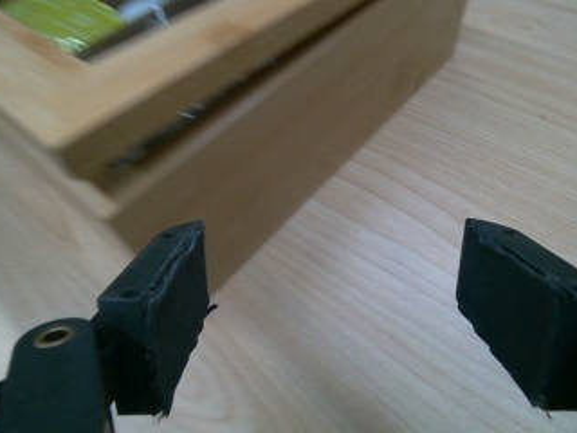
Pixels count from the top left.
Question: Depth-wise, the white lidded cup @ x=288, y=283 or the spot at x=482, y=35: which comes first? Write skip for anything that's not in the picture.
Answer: skip

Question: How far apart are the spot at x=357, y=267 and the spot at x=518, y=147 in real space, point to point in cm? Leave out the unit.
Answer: 11.2

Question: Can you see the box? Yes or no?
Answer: yes

